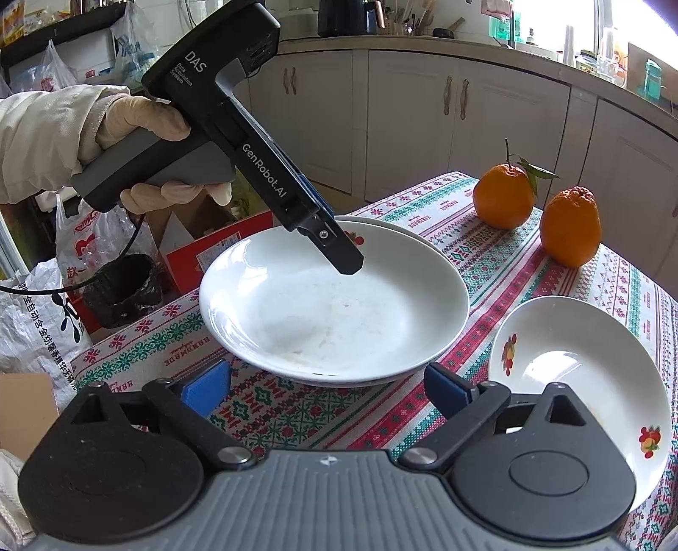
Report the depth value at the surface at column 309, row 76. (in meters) The depth is 1.201 m.
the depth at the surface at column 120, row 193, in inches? Roughly 7.4 in.
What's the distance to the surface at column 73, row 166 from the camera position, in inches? Estimated at 6.5 in.
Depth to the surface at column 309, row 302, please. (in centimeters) Looks like 24.4 cm.
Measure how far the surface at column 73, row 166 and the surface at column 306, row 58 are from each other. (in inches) About 54.2 in.
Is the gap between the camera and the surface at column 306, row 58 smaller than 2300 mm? yes
